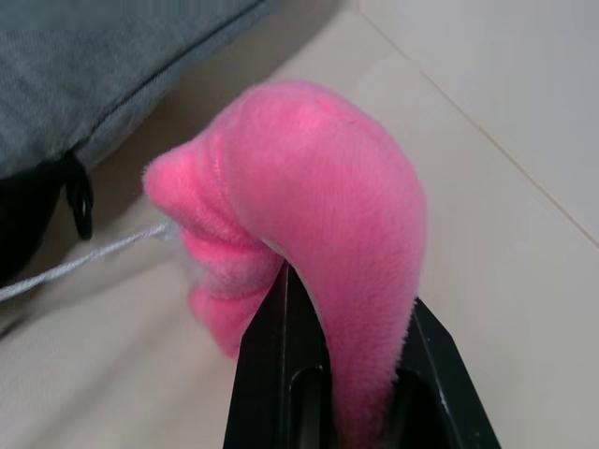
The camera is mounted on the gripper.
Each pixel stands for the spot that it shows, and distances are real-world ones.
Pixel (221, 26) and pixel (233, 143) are 8 centimetres apart.
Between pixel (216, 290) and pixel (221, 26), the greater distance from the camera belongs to pixel (221, 26).
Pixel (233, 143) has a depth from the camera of 8 centimetres.
